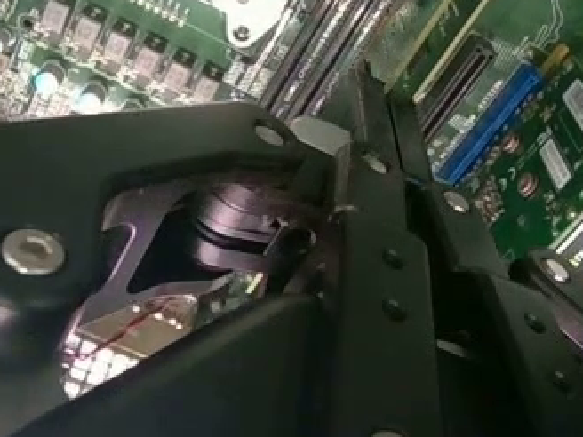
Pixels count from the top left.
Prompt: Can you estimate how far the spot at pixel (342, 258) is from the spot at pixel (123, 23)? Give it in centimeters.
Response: 15.8

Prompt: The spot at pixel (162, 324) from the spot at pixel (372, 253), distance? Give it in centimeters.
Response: 19.3

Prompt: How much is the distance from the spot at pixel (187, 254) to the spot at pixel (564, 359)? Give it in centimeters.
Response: 5.7

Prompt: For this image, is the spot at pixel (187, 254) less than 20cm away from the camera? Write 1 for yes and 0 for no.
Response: 1

